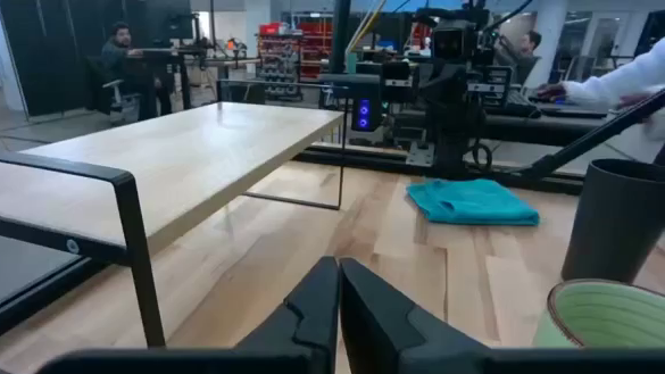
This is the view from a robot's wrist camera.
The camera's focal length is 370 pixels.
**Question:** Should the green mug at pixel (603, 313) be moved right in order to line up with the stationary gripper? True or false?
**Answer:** False.

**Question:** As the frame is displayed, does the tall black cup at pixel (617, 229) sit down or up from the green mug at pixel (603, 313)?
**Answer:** up

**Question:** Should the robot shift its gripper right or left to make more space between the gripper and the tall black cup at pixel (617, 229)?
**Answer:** left

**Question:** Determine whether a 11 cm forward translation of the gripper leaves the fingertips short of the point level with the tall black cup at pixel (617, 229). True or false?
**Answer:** True.

